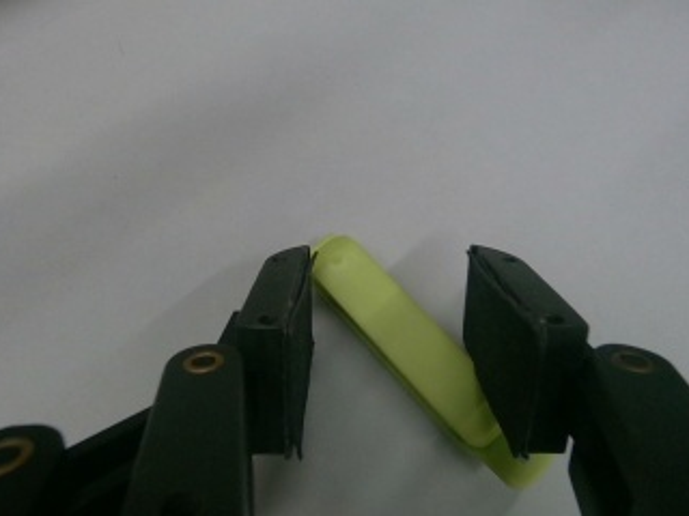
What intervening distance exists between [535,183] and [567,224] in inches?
0.57

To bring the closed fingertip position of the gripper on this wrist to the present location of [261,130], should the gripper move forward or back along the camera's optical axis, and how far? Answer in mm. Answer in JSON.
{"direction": "forward", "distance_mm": 21}

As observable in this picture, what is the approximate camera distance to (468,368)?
0.091 metres

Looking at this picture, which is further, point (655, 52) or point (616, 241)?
point (655, 52)

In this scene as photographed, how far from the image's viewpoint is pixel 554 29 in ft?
0.525

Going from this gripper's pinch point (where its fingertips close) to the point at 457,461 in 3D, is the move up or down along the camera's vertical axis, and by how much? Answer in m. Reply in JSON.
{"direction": "down", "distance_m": 0.036}

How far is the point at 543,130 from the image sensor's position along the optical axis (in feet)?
0.461

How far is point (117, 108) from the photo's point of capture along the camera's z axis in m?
0.135

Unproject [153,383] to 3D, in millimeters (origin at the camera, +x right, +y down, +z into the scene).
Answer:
(-42, 28, 103)

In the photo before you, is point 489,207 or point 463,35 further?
point 463,35

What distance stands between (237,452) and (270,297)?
0.029 m

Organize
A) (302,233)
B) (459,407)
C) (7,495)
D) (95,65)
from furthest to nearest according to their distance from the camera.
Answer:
1. (95,65)
2. (302,233)
3. (459,407)
4. (7,495)

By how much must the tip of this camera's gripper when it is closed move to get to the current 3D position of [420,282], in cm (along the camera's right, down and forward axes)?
(1.0, -0.1, 0.4)

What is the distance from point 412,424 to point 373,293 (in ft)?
0.098

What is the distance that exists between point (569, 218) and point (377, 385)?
0.071 metres

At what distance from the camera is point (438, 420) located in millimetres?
100

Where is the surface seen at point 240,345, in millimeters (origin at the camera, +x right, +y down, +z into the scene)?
(-15, 13, 69)

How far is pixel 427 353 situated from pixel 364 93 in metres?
0.083

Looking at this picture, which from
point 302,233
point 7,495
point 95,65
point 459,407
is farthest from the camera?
point 95,65

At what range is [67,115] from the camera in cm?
13.3

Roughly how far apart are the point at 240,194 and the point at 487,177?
0.069m

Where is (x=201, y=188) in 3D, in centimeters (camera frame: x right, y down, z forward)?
(-3.8, -1.9, 12.5)

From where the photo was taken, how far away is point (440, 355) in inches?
3.77

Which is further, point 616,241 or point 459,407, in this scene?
point 616,241

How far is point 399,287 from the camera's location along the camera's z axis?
4.17 inches

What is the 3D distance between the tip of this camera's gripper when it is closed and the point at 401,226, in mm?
20

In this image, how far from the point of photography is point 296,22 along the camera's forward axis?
15.4cm
